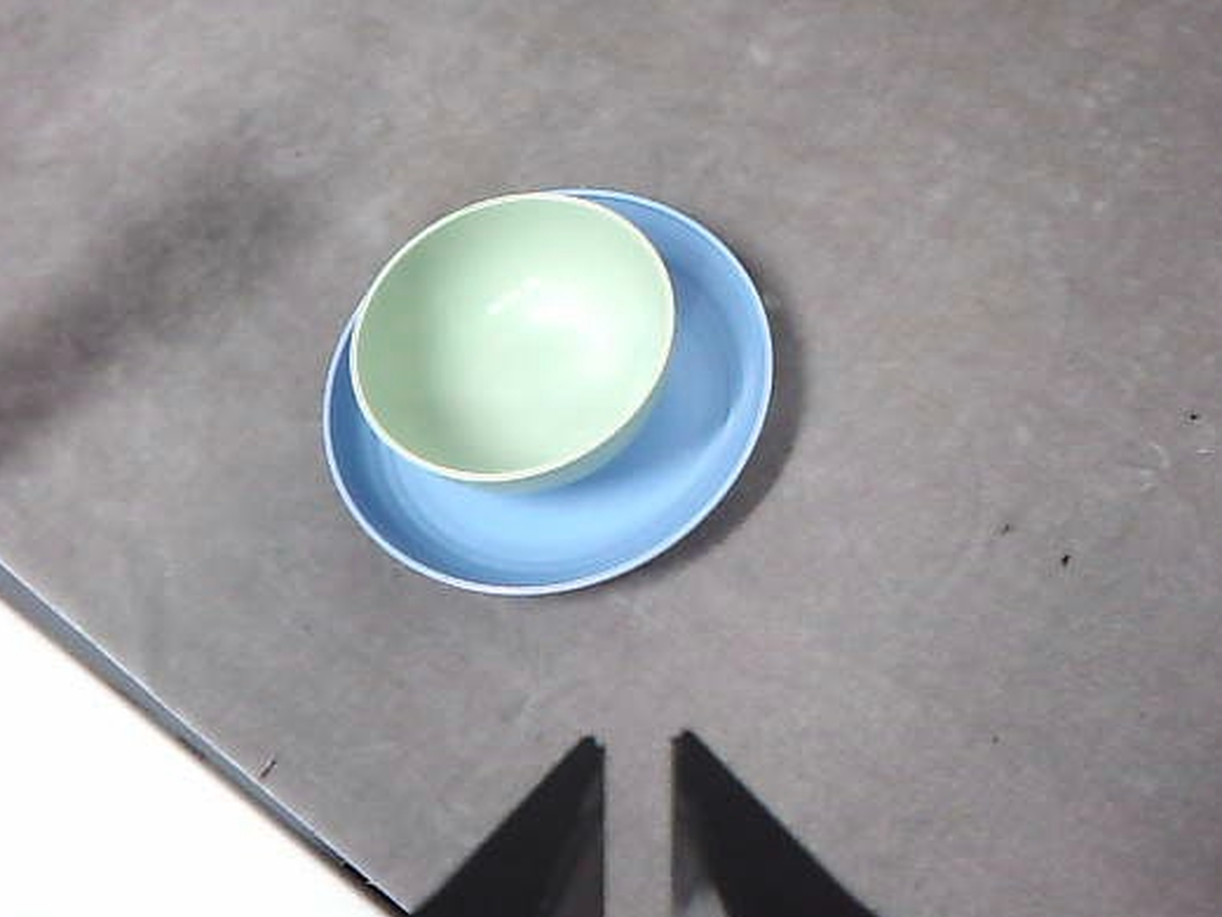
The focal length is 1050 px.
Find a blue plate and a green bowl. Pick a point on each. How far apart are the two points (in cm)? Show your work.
Blue plate: pixel (564, 538), depth: about 45.1 cm
Green bowl: pixel (512, 331), depth: about 48.8 cm
Gap across the image: about 9.8 cm
Depth gap = 48.8 - 45.1 = 3.7 cm
Total distance = sqrt(gap across the image^2 + depth gap^2) = sqrt(9.8^2 + 3.7^2) = 10.5 cm
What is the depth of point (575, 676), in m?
0.432
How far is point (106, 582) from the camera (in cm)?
49.0
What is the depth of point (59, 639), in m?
0.486
